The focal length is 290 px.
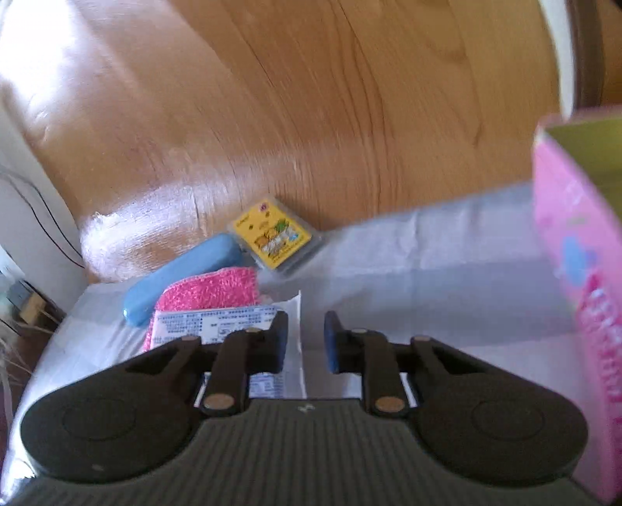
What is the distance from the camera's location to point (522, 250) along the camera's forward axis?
0.164 metres

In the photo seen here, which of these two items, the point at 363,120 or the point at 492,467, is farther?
the point at 363,120

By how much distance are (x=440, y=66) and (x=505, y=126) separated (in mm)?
76

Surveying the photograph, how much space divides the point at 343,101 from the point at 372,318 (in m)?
0.168

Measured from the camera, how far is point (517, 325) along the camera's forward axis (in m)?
0.131

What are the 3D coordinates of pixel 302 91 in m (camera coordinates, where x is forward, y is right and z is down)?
(0.209, -0.006, -0.134)

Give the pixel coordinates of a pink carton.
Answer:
[575,273]

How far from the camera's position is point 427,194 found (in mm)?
246

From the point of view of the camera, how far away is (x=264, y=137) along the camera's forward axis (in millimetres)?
243

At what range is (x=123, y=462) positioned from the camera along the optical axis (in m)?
0.034

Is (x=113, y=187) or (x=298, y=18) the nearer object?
(x=298, y=18)

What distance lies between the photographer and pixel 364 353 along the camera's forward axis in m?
0.081

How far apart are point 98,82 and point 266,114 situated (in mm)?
208

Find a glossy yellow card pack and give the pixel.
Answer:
(272, 238)

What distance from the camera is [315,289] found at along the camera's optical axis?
0.759ft

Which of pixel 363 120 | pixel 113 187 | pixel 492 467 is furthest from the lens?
pixel 113 187

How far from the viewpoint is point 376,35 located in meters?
0.165

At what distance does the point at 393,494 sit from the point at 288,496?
0.017 m

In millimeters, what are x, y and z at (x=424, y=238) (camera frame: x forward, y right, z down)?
(218, 91, -14)
